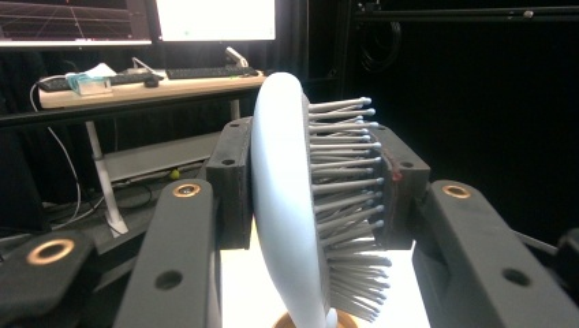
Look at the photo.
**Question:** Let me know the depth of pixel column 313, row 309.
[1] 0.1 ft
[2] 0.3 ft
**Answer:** 2

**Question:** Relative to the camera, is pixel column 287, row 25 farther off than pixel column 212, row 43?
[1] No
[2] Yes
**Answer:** 2

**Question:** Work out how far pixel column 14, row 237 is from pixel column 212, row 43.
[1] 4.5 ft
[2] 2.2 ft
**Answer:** 1

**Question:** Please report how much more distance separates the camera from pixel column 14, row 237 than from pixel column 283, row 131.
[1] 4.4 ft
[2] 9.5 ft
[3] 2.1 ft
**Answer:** 1

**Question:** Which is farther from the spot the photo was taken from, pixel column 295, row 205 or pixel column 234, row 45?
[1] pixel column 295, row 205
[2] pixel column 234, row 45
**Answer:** 2

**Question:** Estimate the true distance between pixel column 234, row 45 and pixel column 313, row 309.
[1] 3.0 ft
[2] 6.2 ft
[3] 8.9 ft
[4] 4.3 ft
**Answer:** 2

